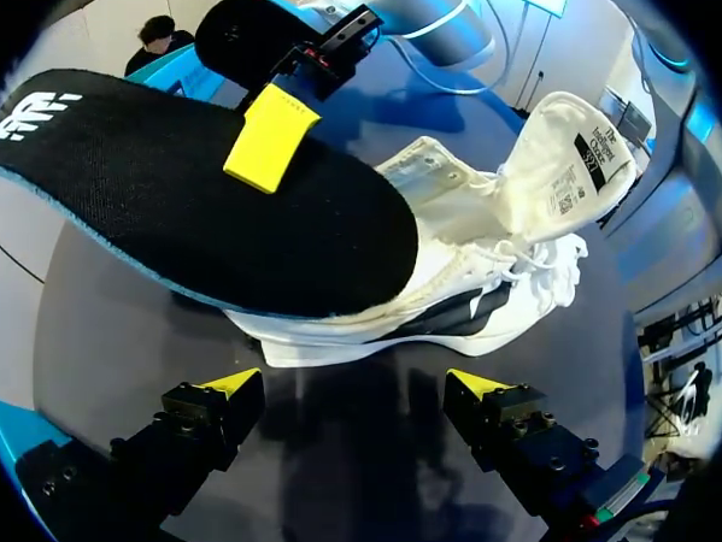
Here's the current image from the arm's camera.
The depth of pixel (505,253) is 11 cm.
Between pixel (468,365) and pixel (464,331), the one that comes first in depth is pixel (464,331).
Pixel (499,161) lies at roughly 30 cm from the camera.
